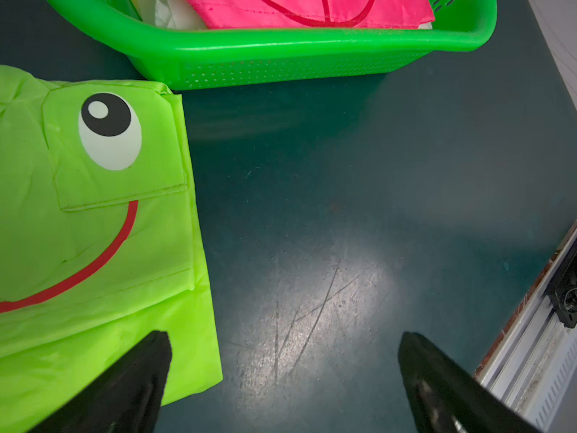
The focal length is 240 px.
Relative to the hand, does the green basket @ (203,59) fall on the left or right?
left
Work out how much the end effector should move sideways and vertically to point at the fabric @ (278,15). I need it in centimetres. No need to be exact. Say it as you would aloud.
one centimetre to the left; thirteen centimetres up
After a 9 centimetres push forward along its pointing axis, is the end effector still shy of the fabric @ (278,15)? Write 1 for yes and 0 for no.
1
